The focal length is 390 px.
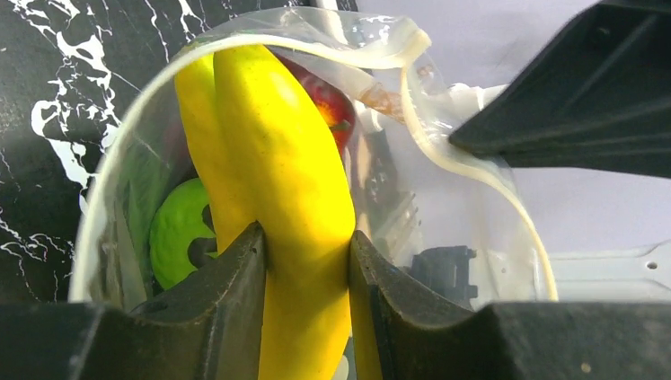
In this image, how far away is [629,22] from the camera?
147mm

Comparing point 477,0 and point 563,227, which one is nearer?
point 477,0

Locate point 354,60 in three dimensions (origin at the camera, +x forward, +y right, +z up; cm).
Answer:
(12.9, 0.6, 4.3)

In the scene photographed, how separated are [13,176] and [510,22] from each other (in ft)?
2.143

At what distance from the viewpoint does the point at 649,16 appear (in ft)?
0.464

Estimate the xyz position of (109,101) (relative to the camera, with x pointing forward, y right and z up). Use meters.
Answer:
(0.236, -0.143, 0.056)

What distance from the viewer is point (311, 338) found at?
13.5 cm

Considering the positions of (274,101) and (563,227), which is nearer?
(274,101)

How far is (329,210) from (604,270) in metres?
0.378

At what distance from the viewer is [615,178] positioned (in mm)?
629

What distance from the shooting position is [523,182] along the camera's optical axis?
685 millimetres

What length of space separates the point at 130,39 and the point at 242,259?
0.222 meters

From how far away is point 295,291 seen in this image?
0.127m

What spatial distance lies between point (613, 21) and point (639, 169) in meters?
0.058

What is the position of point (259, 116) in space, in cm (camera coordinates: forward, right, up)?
(10.2, -2.0, 2.0)

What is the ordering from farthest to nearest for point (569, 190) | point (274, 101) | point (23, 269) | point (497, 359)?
point (569, 190), point (23, 269), point (274, 101), point (497, 359)

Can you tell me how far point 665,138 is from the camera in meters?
0.129

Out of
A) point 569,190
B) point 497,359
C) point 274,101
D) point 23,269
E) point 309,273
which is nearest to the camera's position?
point 497,359

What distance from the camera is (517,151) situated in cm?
14.3

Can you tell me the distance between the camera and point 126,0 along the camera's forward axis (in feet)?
0.832

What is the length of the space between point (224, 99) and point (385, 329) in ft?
0.237

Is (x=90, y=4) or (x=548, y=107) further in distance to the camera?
(x=90, y=4)

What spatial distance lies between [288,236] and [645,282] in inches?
15.26
